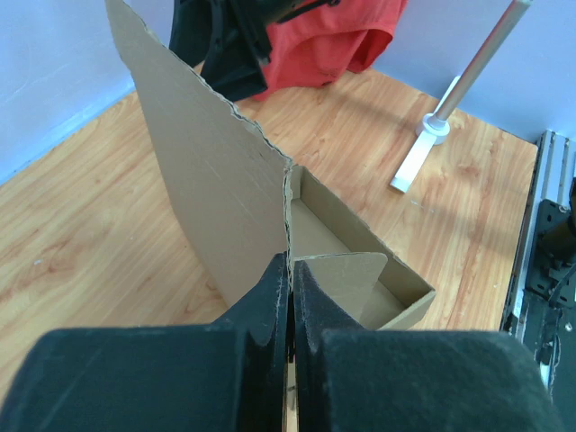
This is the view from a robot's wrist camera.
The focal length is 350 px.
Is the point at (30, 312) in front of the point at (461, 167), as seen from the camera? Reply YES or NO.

YES.

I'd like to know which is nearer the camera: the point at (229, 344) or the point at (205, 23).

The point at (229, 344).

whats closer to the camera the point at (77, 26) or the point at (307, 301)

The point at (307, 301).

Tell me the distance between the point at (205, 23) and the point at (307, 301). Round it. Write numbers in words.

Thirty-five centimetres.

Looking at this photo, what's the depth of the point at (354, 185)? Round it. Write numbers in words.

Fifty-nine centimetres.

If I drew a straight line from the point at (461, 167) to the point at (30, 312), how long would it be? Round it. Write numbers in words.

Seventy centimetres.

